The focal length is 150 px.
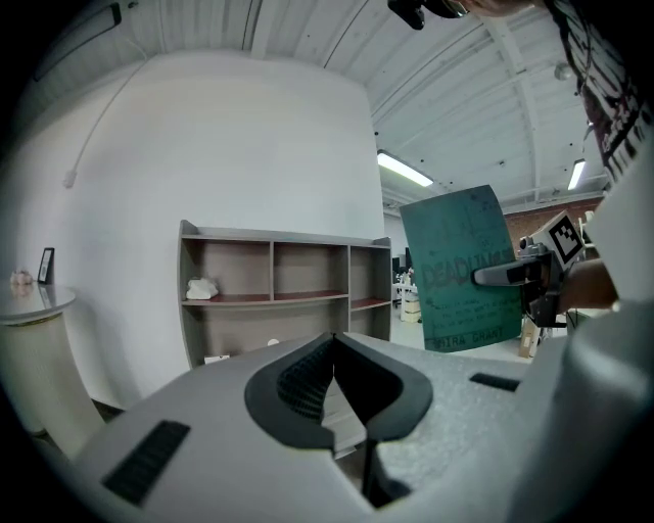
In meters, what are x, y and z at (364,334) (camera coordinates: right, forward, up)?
(0.198, 0.812, -0.428)

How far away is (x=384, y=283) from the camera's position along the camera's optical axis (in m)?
0.774

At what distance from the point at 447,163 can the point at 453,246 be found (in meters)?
3.057

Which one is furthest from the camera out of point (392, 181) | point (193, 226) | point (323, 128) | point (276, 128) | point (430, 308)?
point (392, 181)

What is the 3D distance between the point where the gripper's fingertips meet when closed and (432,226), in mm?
221

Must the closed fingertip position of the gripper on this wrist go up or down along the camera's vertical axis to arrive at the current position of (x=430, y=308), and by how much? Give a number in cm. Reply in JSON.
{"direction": "down", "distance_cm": 2.5}

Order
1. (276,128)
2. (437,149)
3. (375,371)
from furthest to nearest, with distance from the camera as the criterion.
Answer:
(437,149) → (276,128) → (375,371)

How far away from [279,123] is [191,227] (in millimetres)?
692

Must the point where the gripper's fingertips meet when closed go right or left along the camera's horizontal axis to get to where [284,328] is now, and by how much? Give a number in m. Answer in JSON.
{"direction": "left", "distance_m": 0.207}

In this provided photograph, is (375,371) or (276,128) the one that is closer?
(375,371)

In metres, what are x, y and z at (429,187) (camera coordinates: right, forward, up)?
(2.194, 2.851, 1.577)

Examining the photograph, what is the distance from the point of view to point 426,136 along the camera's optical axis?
60.73 inches

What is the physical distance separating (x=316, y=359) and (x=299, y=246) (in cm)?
61.5

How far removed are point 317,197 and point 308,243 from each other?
28.9cm

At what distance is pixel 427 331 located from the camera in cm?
20.8

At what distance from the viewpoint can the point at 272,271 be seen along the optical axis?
50.5cm

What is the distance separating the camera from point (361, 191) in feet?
2.785

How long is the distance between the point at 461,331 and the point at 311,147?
3.109 feet

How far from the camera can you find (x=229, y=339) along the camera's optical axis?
533mm

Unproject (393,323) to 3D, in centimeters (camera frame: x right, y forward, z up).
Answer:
(128.3, 280.8, -127.6)

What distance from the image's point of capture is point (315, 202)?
2.372ft

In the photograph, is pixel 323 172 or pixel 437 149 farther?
pixel 437 149

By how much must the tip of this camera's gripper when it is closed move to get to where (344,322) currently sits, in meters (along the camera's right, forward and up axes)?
(0.060, 0.533, -0.222)

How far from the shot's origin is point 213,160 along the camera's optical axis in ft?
1.705

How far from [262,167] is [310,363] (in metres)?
0.785

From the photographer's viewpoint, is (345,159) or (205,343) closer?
(205,343)

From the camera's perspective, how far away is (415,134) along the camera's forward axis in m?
1.547
